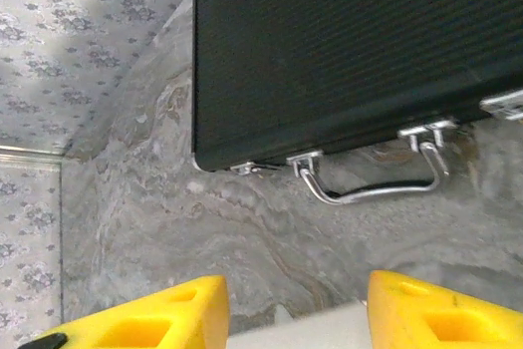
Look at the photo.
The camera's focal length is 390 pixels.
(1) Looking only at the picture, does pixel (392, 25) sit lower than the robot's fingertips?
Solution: no
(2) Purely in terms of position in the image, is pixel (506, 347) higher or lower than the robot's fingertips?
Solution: lower
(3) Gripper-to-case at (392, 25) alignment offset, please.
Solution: right 5.3 centimeters / up 4.1 centimeters
